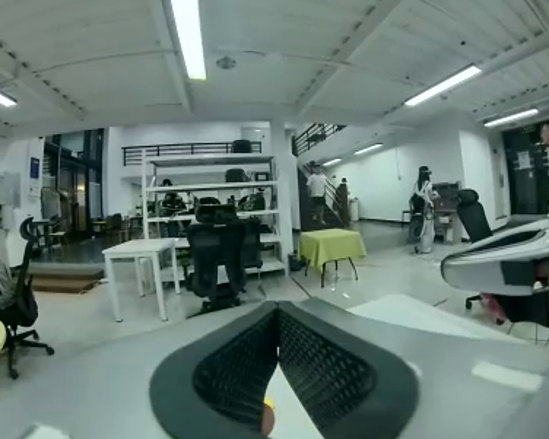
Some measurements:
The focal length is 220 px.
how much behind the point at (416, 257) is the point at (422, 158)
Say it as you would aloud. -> One hundred centimetres.
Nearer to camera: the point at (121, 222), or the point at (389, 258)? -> The point at (389, 258).
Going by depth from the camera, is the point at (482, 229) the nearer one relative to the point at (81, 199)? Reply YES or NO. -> YES.
